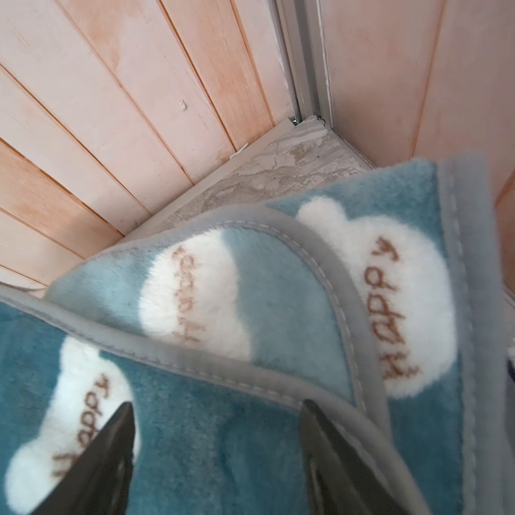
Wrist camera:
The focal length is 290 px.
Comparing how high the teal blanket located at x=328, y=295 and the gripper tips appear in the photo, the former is higher.
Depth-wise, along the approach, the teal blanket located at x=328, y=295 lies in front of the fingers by 2.3 centimeters.
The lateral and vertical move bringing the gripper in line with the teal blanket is 3.8 centimeters right and 2.9 centimeters up.
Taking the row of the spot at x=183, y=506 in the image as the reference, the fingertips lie above it.
